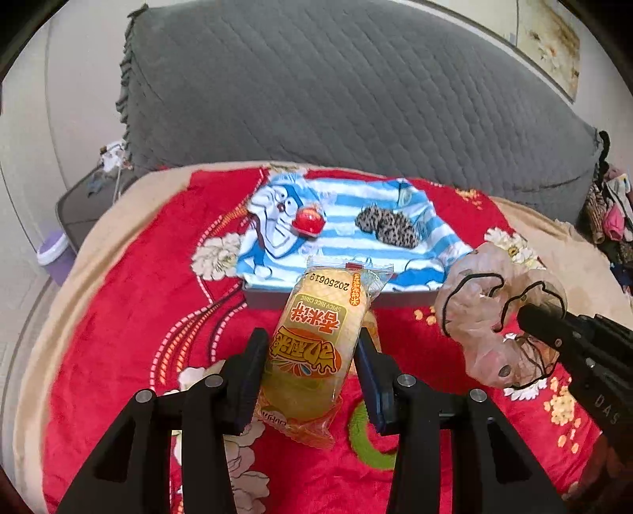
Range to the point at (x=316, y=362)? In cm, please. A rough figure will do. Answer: That's 10 centimetres.
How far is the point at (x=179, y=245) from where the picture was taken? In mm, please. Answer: 348 millimetres.
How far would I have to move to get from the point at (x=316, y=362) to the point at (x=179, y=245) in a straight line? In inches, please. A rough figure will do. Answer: Straight line: 13 inches.
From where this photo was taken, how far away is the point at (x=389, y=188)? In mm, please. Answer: Somewhere near 445 millimetres.
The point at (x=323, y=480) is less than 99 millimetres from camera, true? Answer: no
